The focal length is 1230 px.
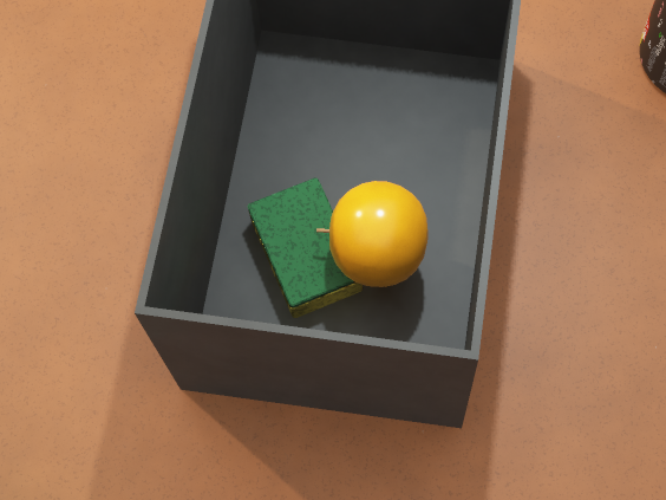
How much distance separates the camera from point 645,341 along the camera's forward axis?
0.871m

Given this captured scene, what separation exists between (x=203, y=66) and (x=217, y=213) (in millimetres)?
143

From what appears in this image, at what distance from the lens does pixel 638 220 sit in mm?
905

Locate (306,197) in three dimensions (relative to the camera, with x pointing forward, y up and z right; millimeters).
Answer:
(887, 38, -19)

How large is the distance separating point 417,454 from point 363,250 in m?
0.152

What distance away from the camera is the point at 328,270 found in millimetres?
866

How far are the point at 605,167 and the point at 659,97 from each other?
76 mm

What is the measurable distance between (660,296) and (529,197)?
4.76 inches

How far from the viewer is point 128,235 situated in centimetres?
91.8

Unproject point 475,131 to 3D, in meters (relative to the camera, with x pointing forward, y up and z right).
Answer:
(0.934, 0.090, 0.109)

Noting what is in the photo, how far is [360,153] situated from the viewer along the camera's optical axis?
0.931 metres

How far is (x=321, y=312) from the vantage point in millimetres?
886

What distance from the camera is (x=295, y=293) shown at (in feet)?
2.822

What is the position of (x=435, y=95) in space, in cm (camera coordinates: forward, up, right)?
(94.7, 12.0, 7.9)

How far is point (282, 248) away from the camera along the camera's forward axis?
0.873m

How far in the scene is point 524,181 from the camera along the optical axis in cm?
92.1
